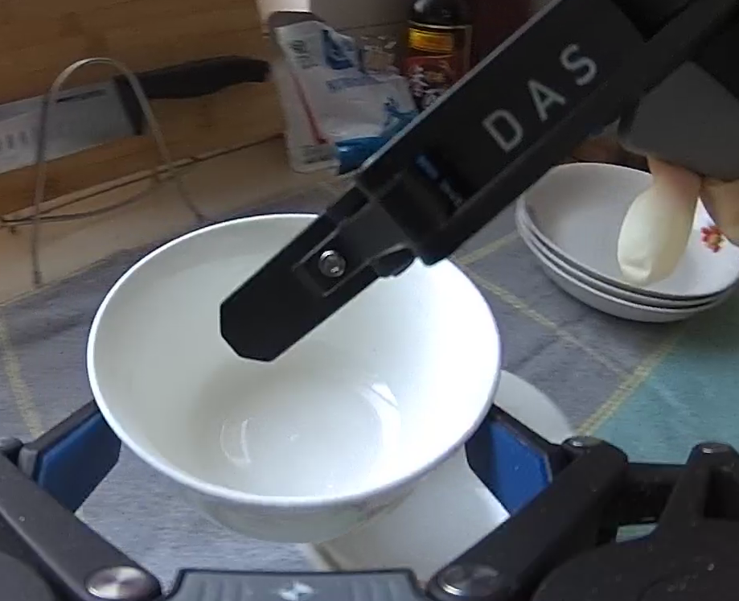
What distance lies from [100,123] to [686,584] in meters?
0.44

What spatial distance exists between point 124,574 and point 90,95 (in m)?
0.41

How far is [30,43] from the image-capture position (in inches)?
13.98

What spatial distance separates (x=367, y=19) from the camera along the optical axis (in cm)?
61.7

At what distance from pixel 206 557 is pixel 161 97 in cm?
33.8

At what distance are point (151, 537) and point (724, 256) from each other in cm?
39.9

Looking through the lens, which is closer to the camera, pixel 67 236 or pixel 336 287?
pixel 336 287

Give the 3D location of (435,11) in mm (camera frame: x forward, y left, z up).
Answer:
(544, -72, 289)

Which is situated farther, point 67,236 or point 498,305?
point 67,236

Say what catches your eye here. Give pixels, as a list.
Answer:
- round white ceramic bowl (294,368)

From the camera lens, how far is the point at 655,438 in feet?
0.97

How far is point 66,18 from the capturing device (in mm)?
369

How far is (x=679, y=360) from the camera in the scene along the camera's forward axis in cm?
34.5

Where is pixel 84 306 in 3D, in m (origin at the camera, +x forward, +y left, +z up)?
(0.358, 0.188, -0.006)

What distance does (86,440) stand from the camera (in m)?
0.11

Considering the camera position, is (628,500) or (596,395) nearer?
(628,500)

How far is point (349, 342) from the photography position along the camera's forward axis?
0.17m

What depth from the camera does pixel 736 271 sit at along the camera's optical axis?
35.3 centimetres
